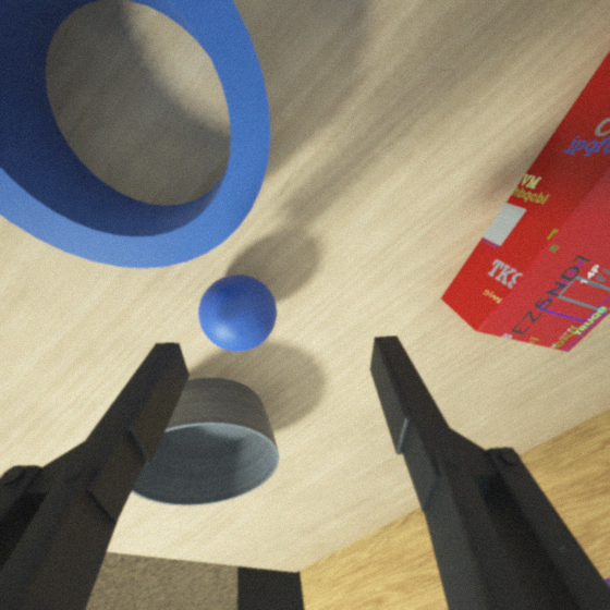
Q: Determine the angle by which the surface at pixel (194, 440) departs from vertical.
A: 89 deg
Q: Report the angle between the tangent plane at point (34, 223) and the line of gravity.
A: 90 deg
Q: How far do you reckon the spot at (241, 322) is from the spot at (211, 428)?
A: 15.6 cm
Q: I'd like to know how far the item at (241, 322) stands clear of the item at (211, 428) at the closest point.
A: 5.1 cm
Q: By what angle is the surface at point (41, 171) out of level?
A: 90 deg
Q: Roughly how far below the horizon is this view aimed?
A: 55 deg
